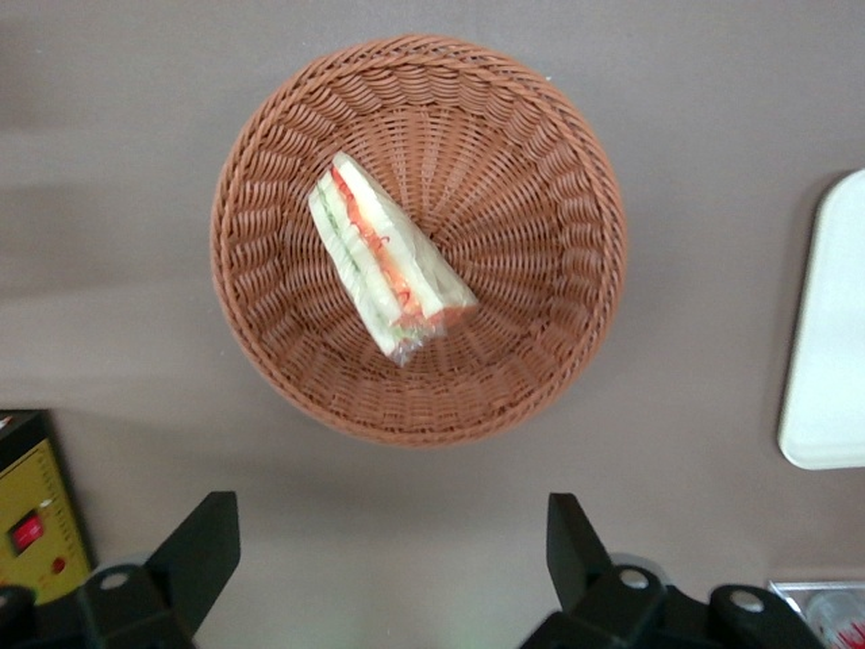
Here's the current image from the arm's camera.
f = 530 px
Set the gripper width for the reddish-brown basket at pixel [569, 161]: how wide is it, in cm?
roughly 28.7cm

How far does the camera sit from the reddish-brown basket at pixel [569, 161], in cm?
roughly 35.4cm

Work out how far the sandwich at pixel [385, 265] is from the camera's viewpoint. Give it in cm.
roughly 32.2cm

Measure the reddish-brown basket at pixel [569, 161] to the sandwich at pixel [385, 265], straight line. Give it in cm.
roughly 14.6cm

